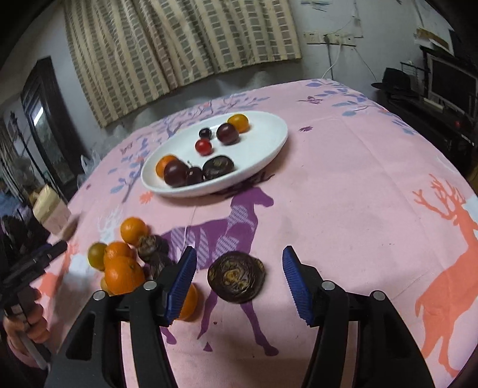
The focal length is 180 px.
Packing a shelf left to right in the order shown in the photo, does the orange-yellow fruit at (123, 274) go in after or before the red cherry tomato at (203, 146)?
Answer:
Before.
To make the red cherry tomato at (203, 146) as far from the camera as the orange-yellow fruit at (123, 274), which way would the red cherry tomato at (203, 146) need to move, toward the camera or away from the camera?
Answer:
Toward the camera.
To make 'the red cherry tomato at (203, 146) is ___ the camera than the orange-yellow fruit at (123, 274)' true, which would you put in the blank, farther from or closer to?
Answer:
Farther from.
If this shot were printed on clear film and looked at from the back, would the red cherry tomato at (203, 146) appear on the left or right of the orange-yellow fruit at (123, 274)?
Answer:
Left.
